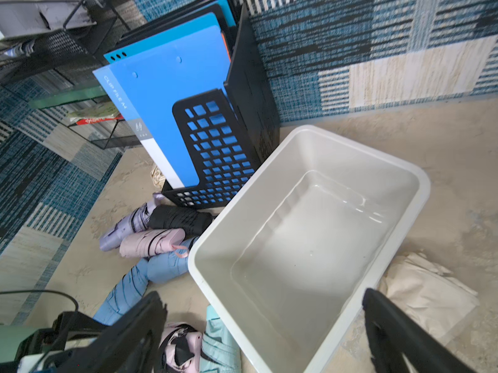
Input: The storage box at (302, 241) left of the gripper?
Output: No
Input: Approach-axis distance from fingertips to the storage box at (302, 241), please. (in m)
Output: Roughly 0.263 m
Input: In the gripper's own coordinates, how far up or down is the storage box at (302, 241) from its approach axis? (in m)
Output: 0.191 m down
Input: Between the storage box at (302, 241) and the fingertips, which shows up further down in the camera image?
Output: The fingertips
